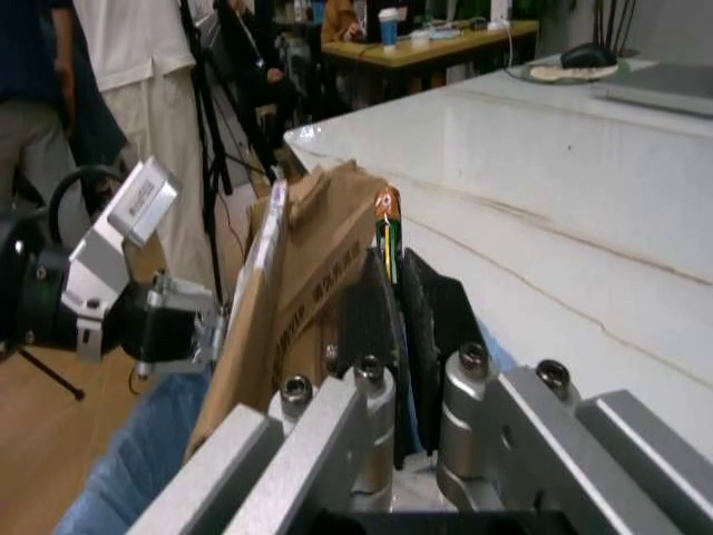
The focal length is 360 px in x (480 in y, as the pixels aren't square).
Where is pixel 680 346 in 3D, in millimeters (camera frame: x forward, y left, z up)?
(248, -228, -39)

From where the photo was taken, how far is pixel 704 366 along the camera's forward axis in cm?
23.4

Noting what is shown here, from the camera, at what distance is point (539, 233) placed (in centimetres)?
37.2

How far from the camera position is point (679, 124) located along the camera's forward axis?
51.0 cm

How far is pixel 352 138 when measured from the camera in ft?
2.28

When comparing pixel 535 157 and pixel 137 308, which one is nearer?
pixel 137 308

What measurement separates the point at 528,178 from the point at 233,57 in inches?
98.06

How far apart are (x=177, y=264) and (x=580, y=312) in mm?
1300

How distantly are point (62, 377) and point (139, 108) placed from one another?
990 mm

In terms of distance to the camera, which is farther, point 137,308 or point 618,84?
point 618,84

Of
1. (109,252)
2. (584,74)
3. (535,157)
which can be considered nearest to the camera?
(109,252)

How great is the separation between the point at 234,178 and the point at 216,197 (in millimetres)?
146

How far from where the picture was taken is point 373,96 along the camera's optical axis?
2146 mm

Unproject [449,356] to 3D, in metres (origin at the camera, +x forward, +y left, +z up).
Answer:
(0.094, -0.025, -0.016)

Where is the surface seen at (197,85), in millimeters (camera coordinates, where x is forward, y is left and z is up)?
(1200, 514, 464)

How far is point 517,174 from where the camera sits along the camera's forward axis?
47.9 cm

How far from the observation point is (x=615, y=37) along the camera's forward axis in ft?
7.02

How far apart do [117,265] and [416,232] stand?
0.29 metres

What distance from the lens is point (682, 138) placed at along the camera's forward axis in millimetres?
478

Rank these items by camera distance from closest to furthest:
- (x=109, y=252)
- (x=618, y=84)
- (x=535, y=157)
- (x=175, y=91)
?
1. (x=109, y=252)
2. (x=535, y=157)
3. (x=618, y=84)
4. (x=175, y=91)

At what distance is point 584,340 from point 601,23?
2.51 metres

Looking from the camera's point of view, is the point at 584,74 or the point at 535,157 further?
the point at 584,74

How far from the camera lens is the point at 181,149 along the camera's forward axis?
3.844 ft
